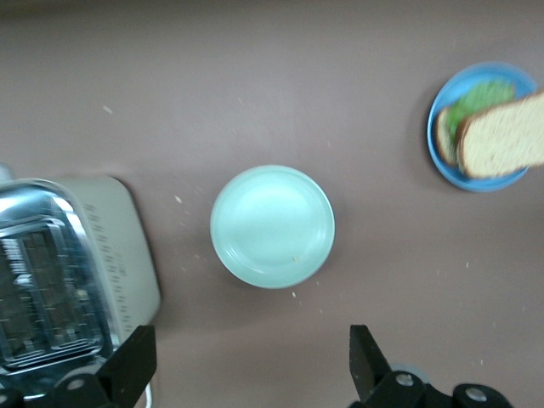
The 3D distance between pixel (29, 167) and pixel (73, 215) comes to 24 cm.
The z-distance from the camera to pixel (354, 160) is 54 cm.
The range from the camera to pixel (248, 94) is 52 cm.
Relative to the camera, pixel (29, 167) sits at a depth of 52 cm.
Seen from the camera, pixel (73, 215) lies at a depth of 36 cm.
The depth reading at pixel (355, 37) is 52 cm.
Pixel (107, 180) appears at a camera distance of 48 cm.
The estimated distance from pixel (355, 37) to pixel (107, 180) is 44 cm.
